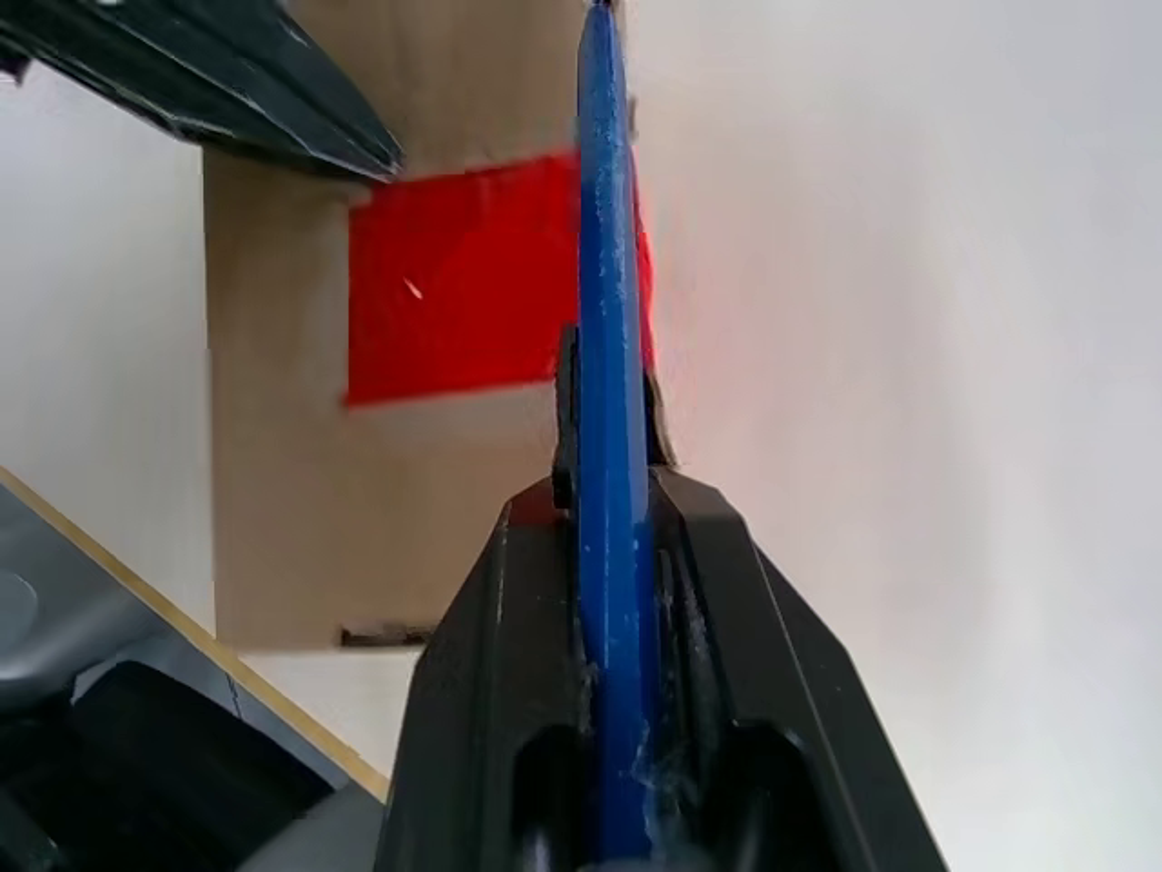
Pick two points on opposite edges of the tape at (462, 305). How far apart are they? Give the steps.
Real span ≈ 4.4 cm
Endpoints: (462, 175), (462, 391)
Span in pixels = 391 − 175 = 216 px
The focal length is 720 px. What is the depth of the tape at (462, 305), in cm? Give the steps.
Distance = focal length × real span ÷ span in pixels = 720 × 4.4 ÷ 216 = 14.7 cm
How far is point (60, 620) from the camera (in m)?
0.370
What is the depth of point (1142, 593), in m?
0.176
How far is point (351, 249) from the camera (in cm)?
14.5
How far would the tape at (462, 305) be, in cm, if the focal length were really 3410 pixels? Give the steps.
Distance = focal length × real span ÷ span in pixels = 3410 × 4.4 ÷ 216 = 69.5 cm
